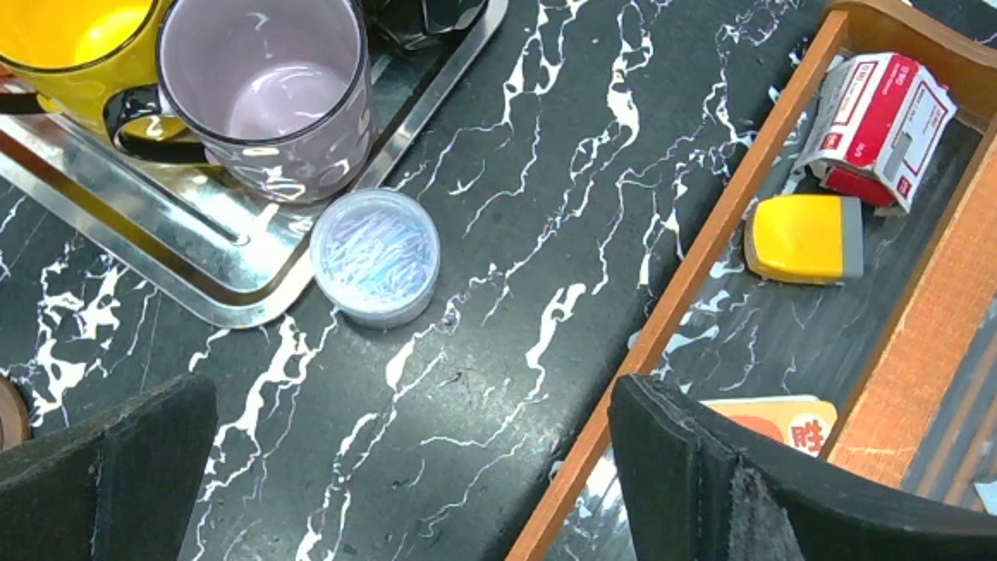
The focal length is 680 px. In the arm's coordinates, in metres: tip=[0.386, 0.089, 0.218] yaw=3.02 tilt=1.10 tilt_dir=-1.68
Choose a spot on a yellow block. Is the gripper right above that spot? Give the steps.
Yellow block: at (808, 234)
Where the gripper would land: (426, 428)
Offset right in the image ~ 0.193 m
Offset up in the image ~ 0.095 m
Image right, in the arm's axes = (cos(yaw), sin(yaw)) = (cos(3.02), sin(3.02)) = (-0.993, 0.121)
Image up, in the arm's axes = (-sin(yaw), cos(yaw)) = (-0.121, -0.993)
Move = offset right * image right + offset up * image up = 0.193 * (-0.993, 0.121) + 0.095 * (-0.121, -0.993) = (-0.203, -0.071) m
Target = tip + move = (0.386, 0.089) + (-0.203, -0.071) = (0.183, 0.018) m
Distance to move = sqrt((-0.203)**2 + (-0.071)**2) = 0.215 m
Lined up (within 0.02 m)? 0.215 >= 0.02, so no
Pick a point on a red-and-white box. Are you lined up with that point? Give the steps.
Red-and-white box: at (877, 104)
Where the gripper would land: (426, 428)
Offset right in the image ~ 0.227 m
Offset up in the image ~ 0.159 m
Image right, in the arm's axes = (cos(yaw), sin(yaw)) = (cos(3.02), sin(3.02)) = (-0.993, 0.121)
Image up, in the arm's axes = (-sin(yaw), cos(yaw)) = (-0.121, -0.993)
Move = offset right * image right + offset up * image up = 0.227 * (-0.993, 0.121) + 0.159 * (-0.121, -0.993) = (-0.245, -0.130) m
Target = tip + move = (0.386, 0.089) + (-0.245, -0.130) = (0.141, -0.041) m
Distance to move = sqrt((-0.245)**2 + (-0.130)**2) = 0.277 m
Lined up (within 0.02 m)? 0.277 >= 0.02, so no
